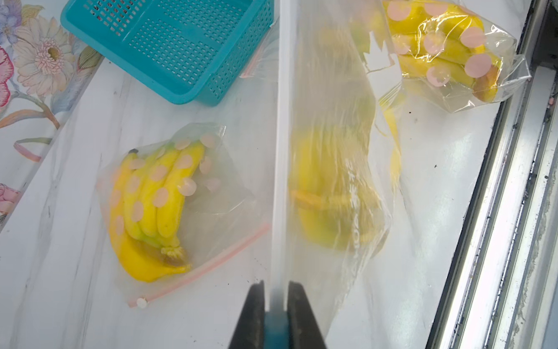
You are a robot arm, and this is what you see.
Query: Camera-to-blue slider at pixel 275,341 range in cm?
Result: It's about 8.3 cm away.
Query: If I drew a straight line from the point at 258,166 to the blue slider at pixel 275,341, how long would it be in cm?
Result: Around 36.2 cm, point to point.
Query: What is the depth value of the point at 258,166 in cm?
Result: Roughly 44.0 cm.
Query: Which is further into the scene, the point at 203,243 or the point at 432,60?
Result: The point at 203,243 is farther.
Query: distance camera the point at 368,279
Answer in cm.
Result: It's about 37.8 cm away.
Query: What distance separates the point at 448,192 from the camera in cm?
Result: Depth: 37.4 cm.
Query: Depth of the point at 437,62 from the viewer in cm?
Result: It's about 33.0 cm away.
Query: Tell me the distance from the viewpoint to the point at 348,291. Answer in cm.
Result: Looks like 37.0 cm.
